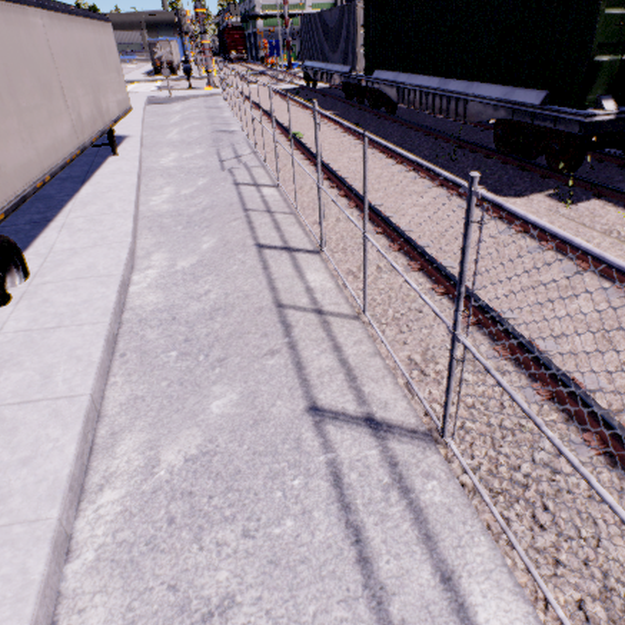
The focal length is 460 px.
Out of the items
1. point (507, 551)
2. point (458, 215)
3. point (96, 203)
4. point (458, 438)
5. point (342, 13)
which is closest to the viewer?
point (507, 551)

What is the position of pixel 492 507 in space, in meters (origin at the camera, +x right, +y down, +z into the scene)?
(1.25, 1.34, 3.13)

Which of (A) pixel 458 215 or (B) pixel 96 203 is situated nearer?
(A) pixel 458 215

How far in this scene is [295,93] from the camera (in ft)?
92.9

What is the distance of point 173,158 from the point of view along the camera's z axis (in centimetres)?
1572

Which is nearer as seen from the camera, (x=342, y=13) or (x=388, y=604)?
(x=388, y=604)

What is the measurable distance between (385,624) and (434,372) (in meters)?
2.28

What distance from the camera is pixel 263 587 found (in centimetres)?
290

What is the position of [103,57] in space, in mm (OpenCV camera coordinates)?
(-6013, -7372, 13437)

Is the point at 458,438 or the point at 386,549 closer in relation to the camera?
the point at 386,549

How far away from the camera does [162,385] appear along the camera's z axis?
5.21 meters

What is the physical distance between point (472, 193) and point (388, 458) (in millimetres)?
2172

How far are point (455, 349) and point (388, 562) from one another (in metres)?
1.49

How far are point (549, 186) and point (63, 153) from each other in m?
9.64

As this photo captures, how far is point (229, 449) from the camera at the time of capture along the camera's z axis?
3911mm

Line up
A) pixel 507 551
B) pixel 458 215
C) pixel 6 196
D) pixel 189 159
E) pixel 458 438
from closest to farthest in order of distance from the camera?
1. pixel 507 551
2. pixel 458 438
3. pixel 6 196
4. pixel 458 215
5. pixel 189 159

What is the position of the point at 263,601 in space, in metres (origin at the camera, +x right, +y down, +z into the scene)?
(-0.29, 1.76, 2.83)

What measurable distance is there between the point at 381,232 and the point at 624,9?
19.1 ft

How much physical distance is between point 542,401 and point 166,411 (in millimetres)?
3607

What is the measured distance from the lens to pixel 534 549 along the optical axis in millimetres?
2881

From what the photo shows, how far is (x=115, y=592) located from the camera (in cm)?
311

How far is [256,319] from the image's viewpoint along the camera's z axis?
228 inches

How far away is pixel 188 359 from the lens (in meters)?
5.60
